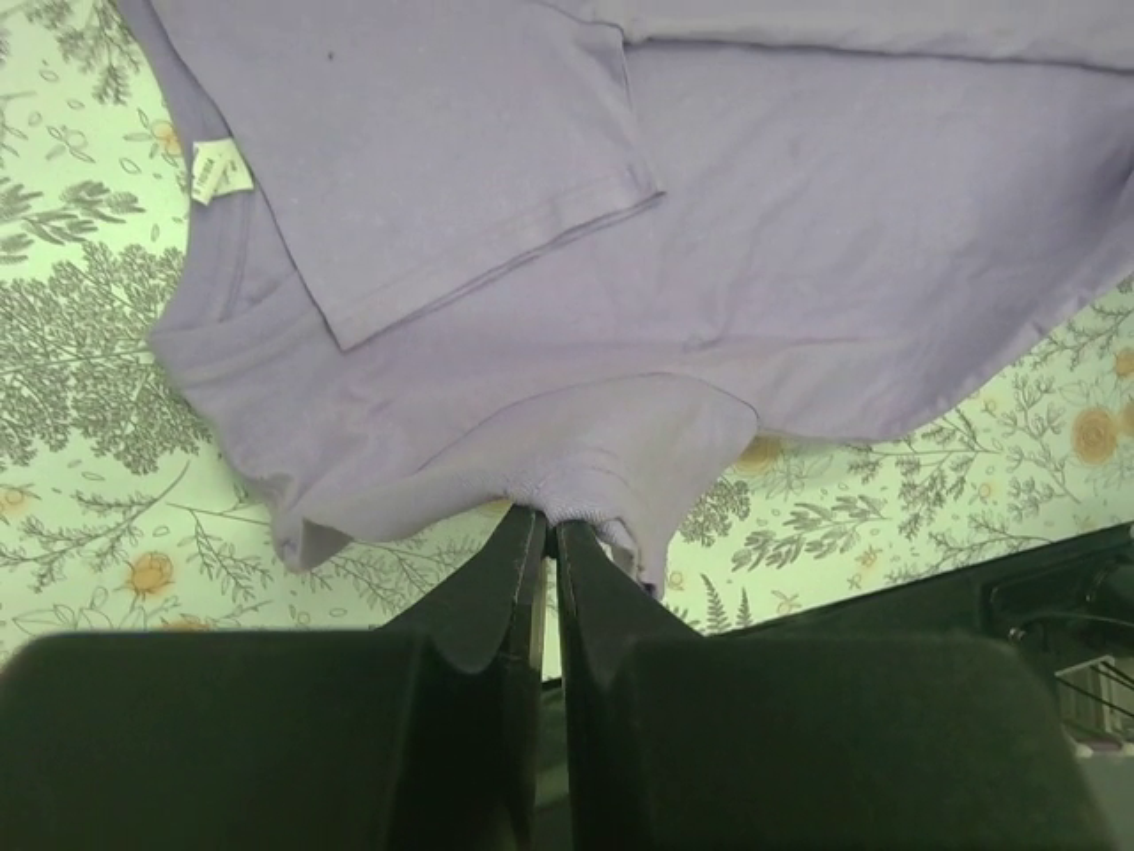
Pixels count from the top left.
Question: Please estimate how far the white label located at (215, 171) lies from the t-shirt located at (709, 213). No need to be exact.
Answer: Approximately 254 mm

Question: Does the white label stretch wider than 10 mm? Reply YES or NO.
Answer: YES

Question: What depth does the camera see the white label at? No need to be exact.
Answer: Approximately 320 mm

